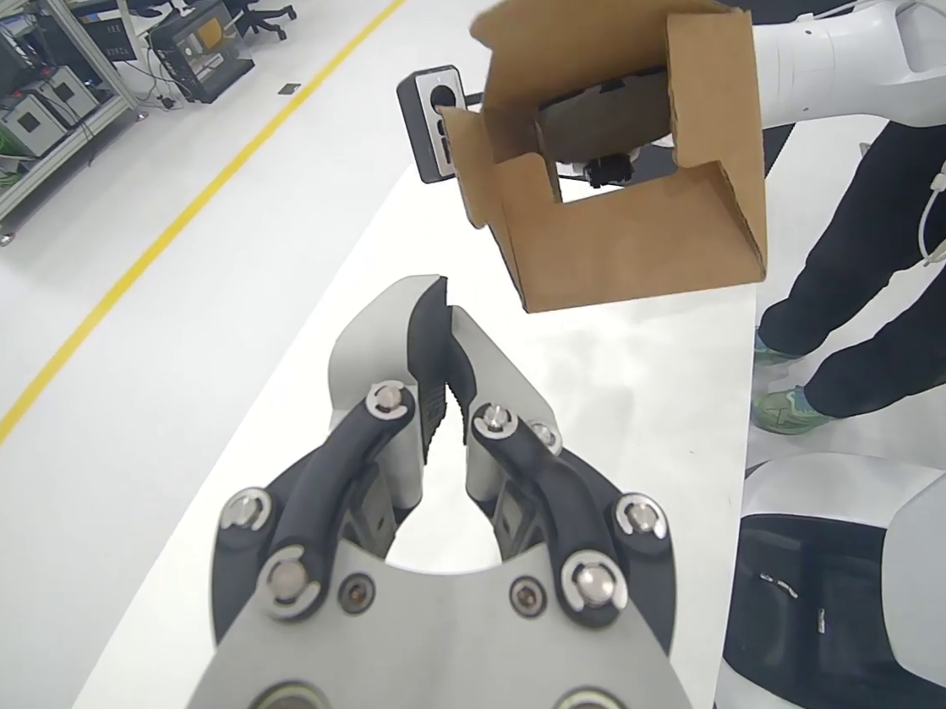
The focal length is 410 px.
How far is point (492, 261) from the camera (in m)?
0.624
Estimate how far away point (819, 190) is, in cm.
141.5
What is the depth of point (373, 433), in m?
0.089
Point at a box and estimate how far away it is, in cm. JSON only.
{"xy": [671, 55], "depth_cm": 9.9}
